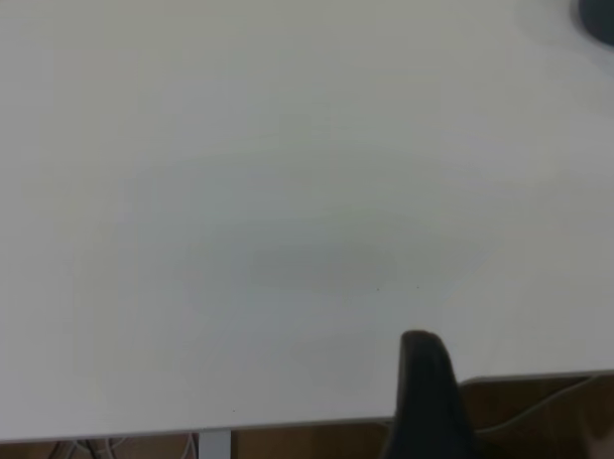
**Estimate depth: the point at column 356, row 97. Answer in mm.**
About 565mm.

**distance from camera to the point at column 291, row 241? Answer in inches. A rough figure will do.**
Roughly 20in.

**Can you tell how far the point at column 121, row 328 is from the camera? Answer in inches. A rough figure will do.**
Roughly 19in.

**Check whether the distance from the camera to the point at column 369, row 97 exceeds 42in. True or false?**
False

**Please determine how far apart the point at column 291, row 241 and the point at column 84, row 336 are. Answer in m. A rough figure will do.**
Around 0.18m, point to point.

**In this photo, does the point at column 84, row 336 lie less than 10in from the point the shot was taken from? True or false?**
False

